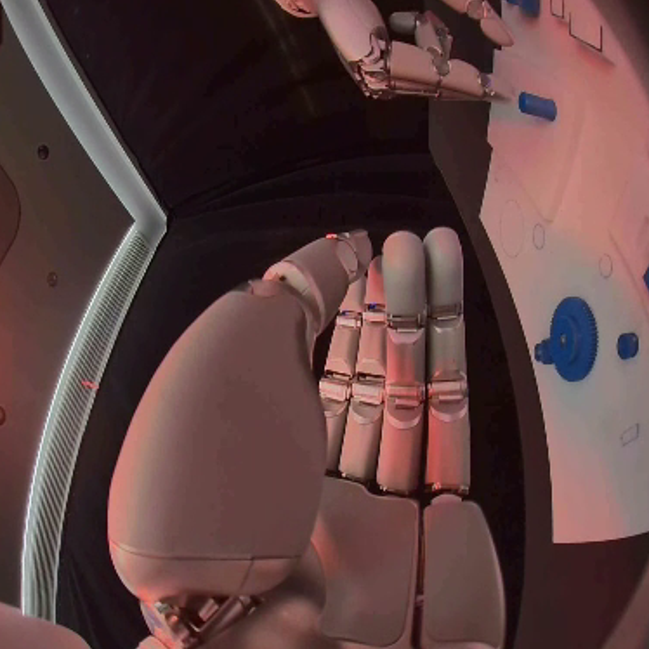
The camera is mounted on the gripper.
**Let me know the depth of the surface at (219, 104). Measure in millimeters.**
1174

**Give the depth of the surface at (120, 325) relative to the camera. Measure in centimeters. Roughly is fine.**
154

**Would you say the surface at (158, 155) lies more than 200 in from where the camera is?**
nope

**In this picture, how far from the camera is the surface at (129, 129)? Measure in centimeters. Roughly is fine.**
143

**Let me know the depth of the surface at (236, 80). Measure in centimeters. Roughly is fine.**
104

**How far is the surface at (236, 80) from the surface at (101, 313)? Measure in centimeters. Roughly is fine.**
173

